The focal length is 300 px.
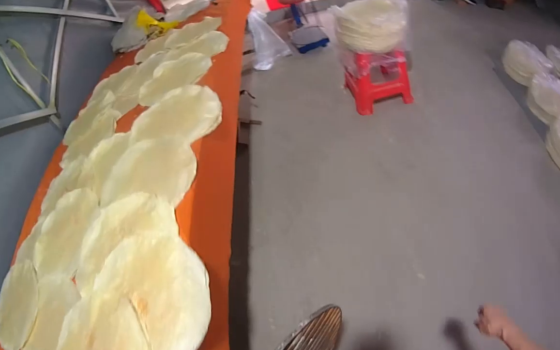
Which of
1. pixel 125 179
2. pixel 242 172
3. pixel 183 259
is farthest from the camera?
pixel 242 172

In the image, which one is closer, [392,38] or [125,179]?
[125,179]

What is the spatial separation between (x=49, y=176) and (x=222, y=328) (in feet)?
3.718

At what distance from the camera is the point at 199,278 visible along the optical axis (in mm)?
623

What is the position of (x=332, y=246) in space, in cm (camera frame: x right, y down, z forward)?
(23.1, 31.2, 126.3)

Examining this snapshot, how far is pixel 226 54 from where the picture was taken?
4.082ft

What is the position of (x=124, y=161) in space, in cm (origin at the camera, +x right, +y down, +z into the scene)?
(-53.2, -5.3, 92.3)

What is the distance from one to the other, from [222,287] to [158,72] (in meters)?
1.022

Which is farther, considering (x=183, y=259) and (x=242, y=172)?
(x=242, y=172)

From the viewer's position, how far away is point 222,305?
754mm

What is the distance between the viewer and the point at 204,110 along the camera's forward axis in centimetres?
98.5

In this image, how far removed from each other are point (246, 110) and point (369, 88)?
2.991 ft

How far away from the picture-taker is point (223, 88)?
3.616ft

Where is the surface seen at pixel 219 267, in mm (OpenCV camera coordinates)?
(-171, 259, 801)

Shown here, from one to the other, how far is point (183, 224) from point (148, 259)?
0.417ft

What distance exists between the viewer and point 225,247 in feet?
2.886

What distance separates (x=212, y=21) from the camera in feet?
5.042

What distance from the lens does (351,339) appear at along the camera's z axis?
100.7cm

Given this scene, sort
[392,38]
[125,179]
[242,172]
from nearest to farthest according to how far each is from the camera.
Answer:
[125,179] < [392,38] < [242,172]

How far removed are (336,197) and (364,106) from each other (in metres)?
0.663

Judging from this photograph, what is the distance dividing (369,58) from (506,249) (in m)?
1.194

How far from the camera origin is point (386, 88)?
5.474 feet
